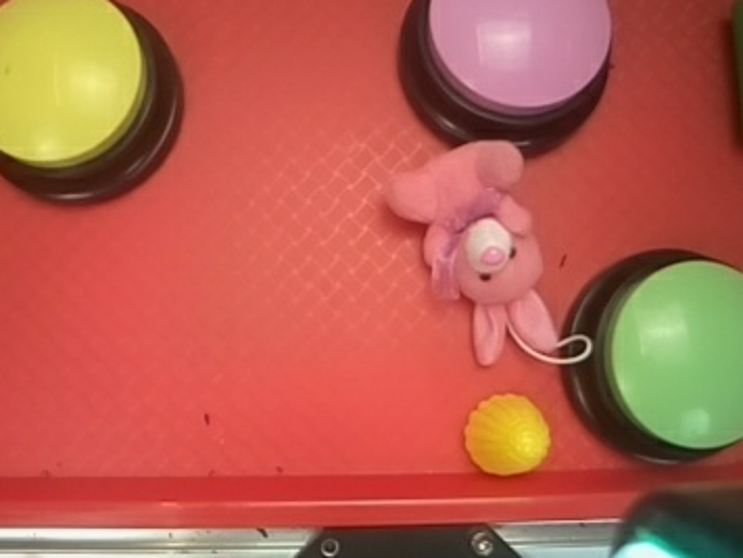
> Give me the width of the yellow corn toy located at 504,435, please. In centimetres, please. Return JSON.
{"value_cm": 3.7}
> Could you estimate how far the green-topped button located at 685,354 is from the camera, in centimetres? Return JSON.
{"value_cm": 27.8}
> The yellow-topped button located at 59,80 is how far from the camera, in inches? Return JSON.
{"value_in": 11.2}
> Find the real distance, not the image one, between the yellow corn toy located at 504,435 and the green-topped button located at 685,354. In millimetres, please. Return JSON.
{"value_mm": 81}
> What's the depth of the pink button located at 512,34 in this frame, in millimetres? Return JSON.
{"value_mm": 288}
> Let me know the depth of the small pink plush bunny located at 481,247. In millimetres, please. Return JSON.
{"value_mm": 283}
